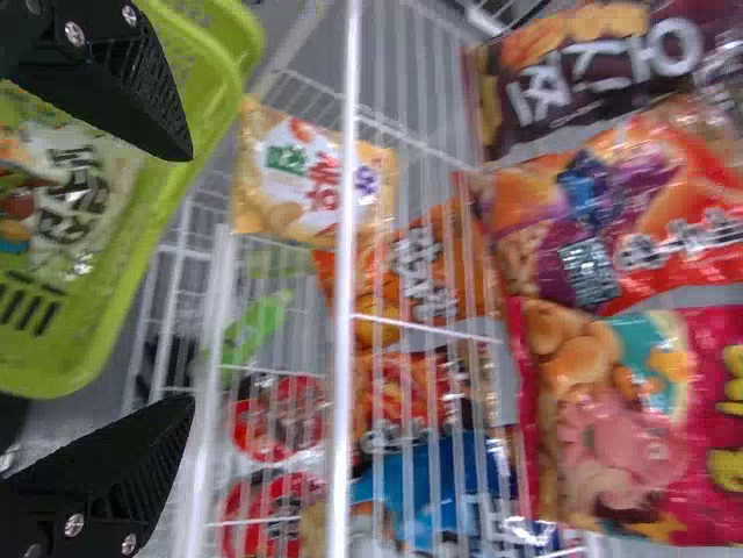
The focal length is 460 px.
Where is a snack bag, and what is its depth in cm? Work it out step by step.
Pixel: (633, 407)
Edge pixels: (625, 314), (625, 535)
Apparent size = 535 - 314 = 221 px
Physical size ≈ 14.8 cm
Distance from the camera = focal length × physical size / apparent size = 460 × 14.8 / 221 = 30.8 cm
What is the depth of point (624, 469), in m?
0.305
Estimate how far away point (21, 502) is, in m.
0.083
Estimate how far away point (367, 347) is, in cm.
56.7
